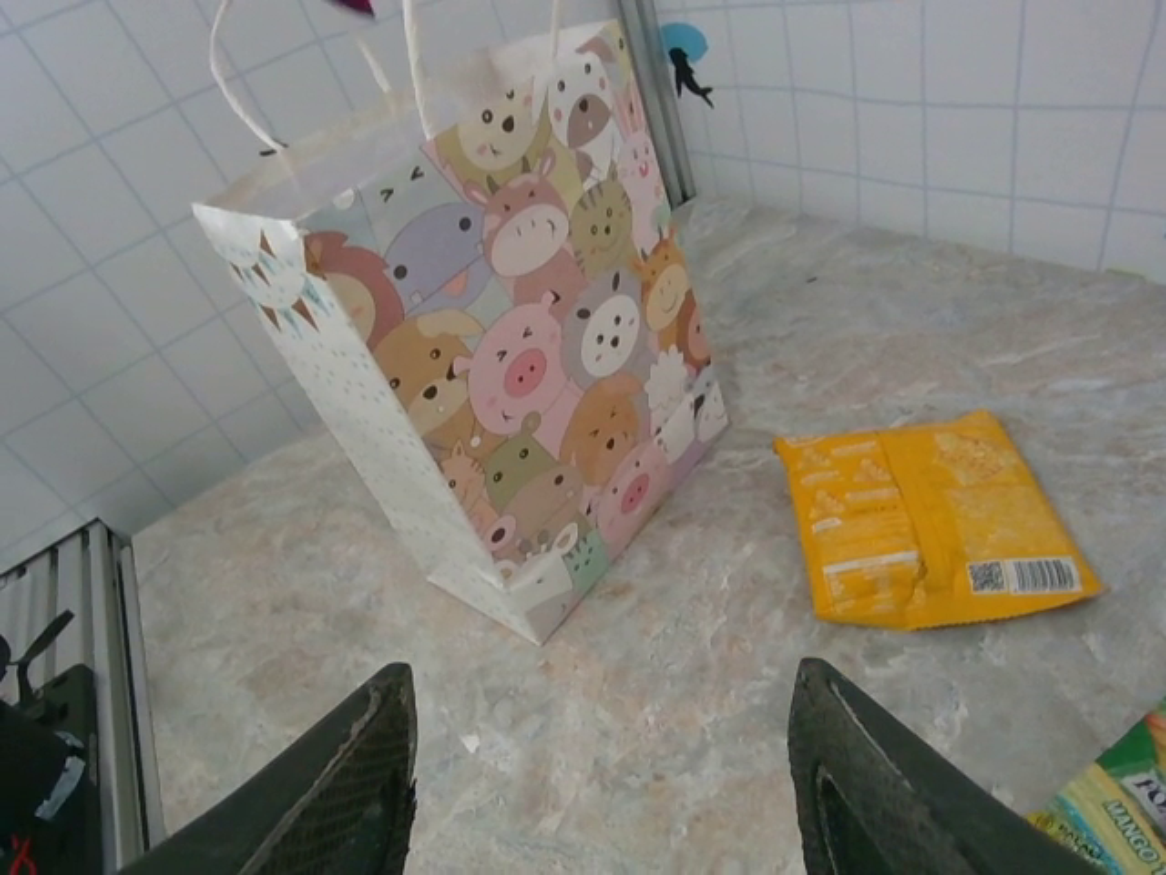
[request] For the green packet at (1106, 815) and the yellow packet at (930, 527) to be equally far from the camera by moving only the yellow packet at (930, 527), should the yellow packet at (930, 527) go away from the camera or toward the camera?
(1) toward the camera (2) away from the camera
[reply] 1
[request] If I push the yellow packet at (930, 527) from its right side, will it move away from the centre or toward the centre of the photo?
(1) away from the centre (2) toward the centre
[reply] 2
